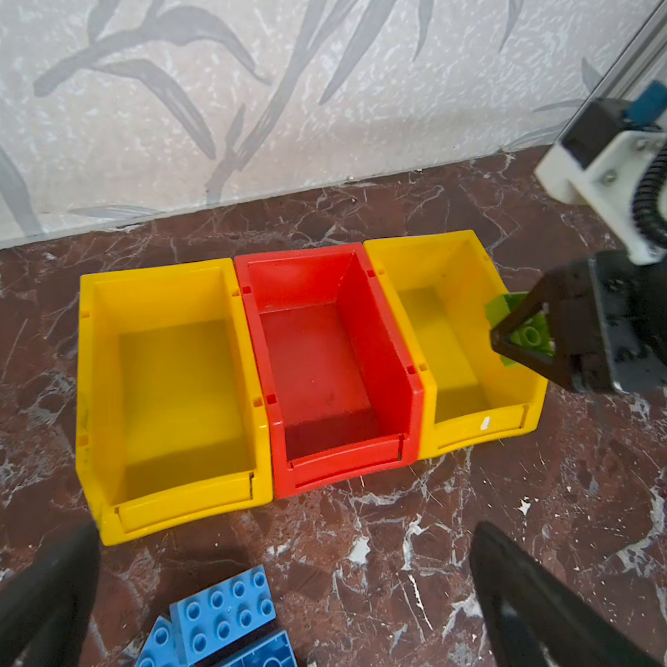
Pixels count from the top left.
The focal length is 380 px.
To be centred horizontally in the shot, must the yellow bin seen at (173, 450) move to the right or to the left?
right

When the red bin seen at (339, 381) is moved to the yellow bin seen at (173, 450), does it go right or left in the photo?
left

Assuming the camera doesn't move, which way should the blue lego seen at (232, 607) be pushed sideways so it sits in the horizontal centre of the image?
right

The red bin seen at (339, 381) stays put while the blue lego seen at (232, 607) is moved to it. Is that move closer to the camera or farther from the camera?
farther

